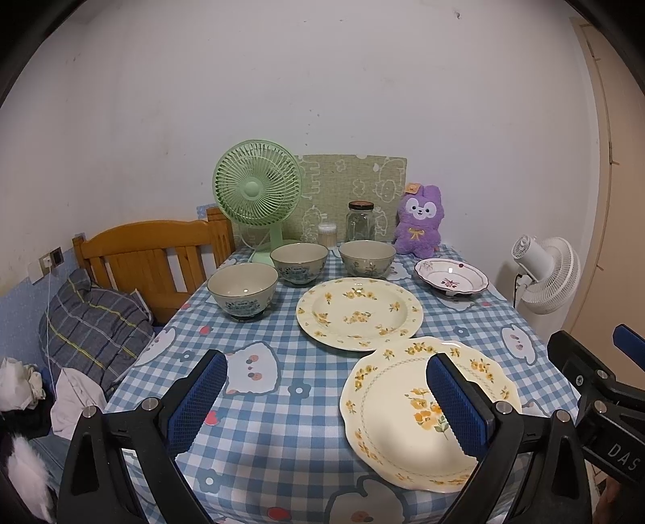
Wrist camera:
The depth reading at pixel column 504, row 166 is 63.0 cm.
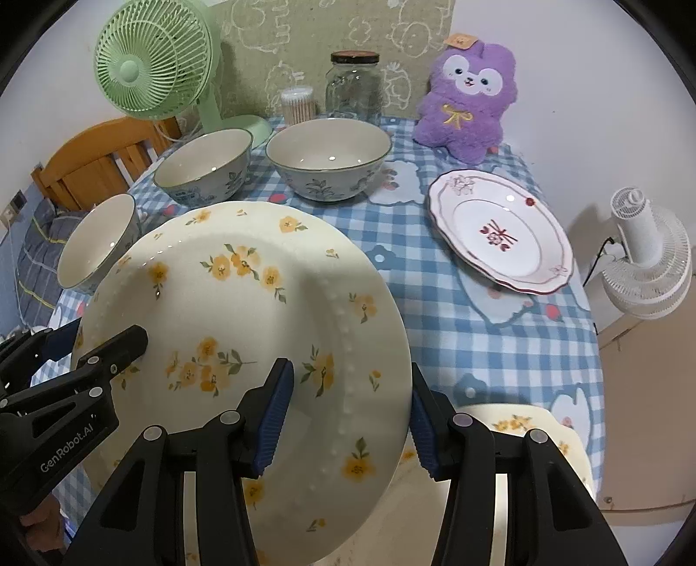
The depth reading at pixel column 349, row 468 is 8.3 cm.
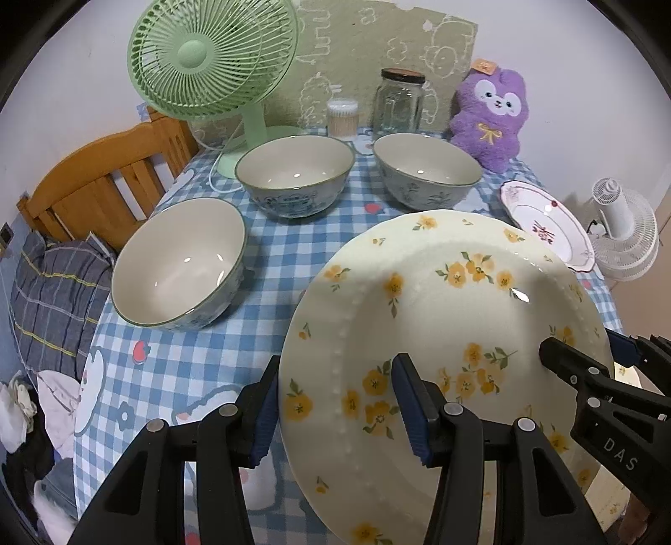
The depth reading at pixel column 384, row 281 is 13.0 cm.
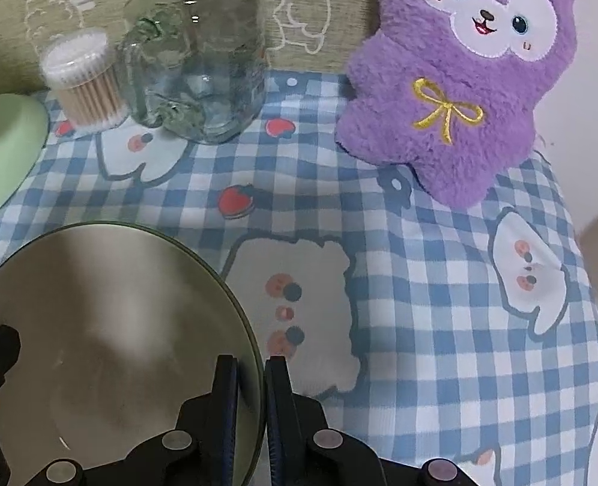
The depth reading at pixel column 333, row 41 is 27.6 cm.
